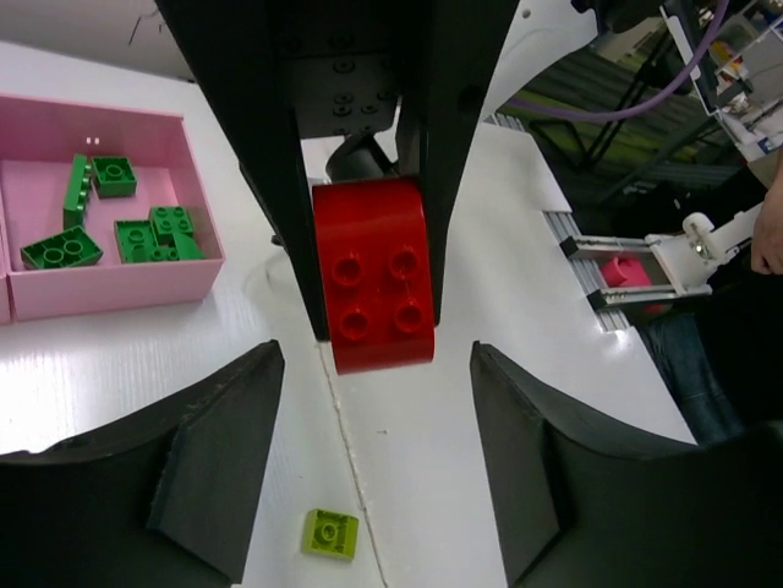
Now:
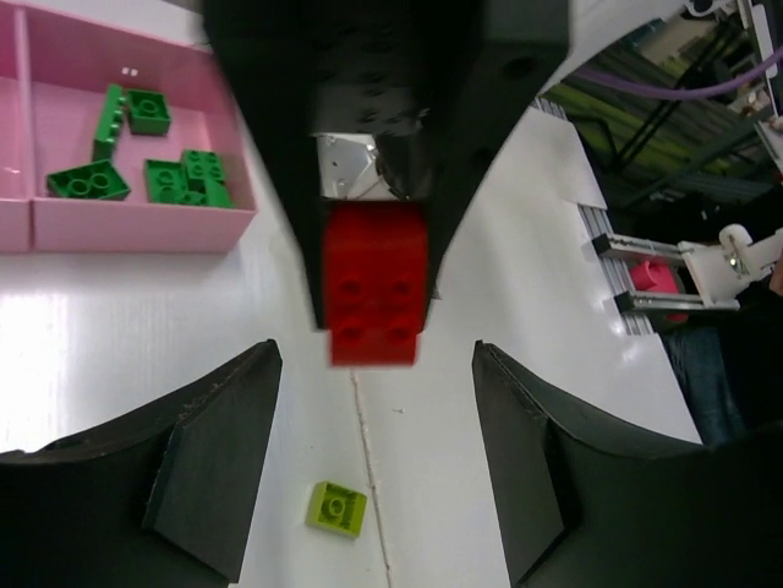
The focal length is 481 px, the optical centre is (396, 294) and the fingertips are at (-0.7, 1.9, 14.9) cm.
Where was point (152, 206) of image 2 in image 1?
[125, 266]
